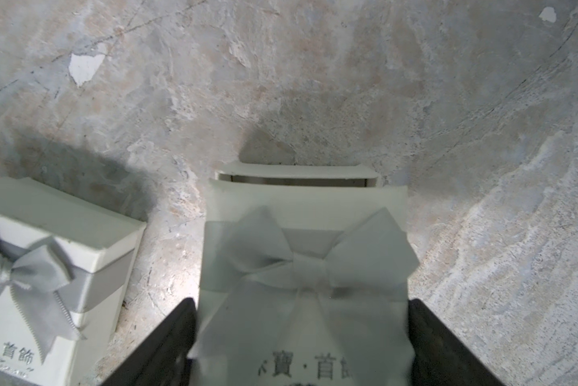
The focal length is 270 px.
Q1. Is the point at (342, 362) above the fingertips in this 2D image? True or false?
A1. False.

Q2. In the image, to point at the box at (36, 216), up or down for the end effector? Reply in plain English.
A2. To point straight at the box at (36, 216), the robot's hand shifts in its camera picture up.

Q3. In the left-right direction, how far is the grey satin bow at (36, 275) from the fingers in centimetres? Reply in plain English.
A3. The side-to-side move that centers the gripper on the grey satin bow at (36, 275) is 11.5 cm left.

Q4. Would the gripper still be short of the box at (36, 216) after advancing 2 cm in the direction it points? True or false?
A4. true

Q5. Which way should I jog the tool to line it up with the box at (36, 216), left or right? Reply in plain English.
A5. To grasp the box at (36, 216), the jaws have to slide left.

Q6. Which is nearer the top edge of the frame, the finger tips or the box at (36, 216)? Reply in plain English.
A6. The box at (36, 216) is closer to the top edge than the finger tips.

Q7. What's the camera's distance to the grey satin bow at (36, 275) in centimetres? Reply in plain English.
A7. Looking through the camera, the grey satin bow at (36, 275) is about 11.9 cm away.

